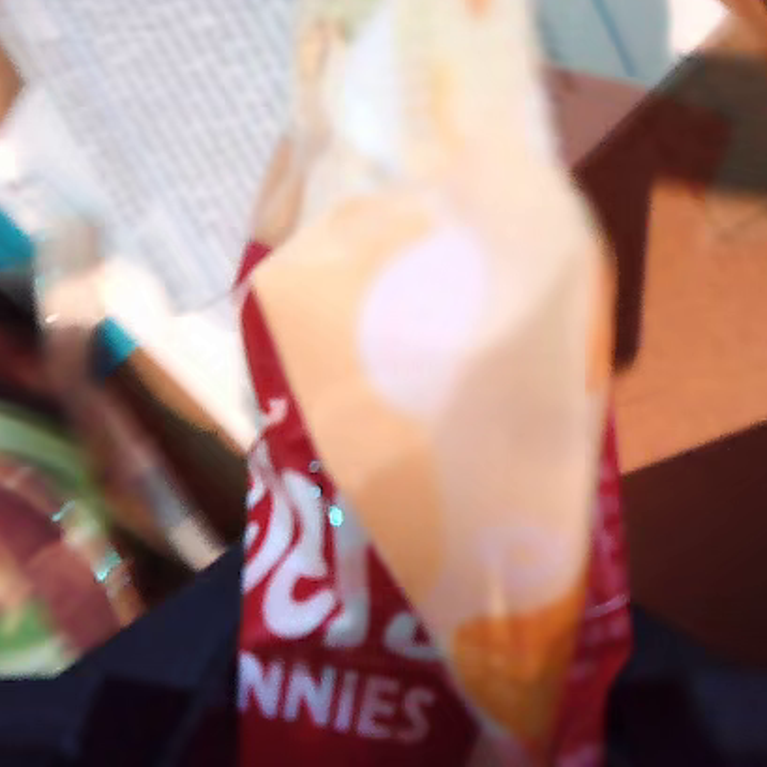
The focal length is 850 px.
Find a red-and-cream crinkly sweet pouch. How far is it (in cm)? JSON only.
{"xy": [434, 617], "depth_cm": 6.3}
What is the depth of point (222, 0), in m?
0.139
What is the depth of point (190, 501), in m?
0.158
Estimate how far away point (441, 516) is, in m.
0.063
